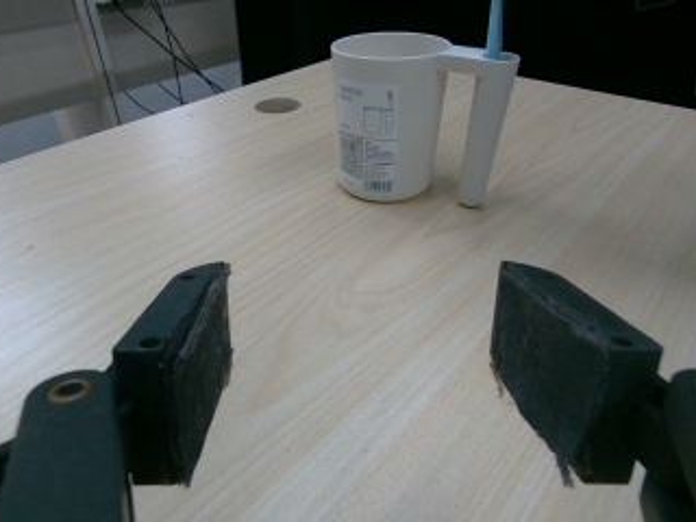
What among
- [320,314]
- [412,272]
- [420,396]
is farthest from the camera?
[412,272]

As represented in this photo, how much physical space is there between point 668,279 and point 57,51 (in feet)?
5.174

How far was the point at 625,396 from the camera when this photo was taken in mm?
71

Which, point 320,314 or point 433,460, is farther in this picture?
point 320,314

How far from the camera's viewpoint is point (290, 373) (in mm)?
212

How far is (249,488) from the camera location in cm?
16.9

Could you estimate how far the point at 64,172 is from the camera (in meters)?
0.371

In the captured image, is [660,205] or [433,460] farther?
[660,205]

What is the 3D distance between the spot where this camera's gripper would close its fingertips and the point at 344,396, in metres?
0.102

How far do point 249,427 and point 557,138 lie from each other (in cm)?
36.7

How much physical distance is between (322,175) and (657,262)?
22.7 cm

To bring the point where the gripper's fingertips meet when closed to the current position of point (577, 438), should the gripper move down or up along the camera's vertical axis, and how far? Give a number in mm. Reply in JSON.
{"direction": "down", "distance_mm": 20}

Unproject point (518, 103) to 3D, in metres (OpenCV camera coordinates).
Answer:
(0.174, -0.162, 0.492)

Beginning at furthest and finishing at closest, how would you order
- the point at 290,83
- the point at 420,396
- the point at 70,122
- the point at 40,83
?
1. the point at 70,122
2. the point at 40,83
3. the point at 290,83
4. the point at 420,396

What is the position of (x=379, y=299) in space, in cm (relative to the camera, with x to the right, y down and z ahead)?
(1.6, 2.0, 25.3)

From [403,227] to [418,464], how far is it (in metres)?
0.163

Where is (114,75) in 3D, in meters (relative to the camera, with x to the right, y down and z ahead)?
(-0.740, -0.588, 1.449)

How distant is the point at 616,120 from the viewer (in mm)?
454

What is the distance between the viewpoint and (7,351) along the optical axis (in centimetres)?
21.8

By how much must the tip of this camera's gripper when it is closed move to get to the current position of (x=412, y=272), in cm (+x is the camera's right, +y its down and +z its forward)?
(3.2, -0.1, 15.7)

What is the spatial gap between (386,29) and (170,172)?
1.037 m

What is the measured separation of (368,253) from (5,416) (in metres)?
0.196

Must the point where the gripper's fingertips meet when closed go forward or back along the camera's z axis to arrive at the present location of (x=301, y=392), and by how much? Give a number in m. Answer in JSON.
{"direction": "forward", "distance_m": 0.089}

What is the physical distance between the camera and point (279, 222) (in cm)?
31.2

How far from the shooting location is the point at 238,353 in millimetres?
221

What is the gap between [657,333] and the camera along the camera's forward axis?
0.770 ft

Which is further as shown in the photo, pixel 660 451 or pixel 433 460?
pixel 433 460
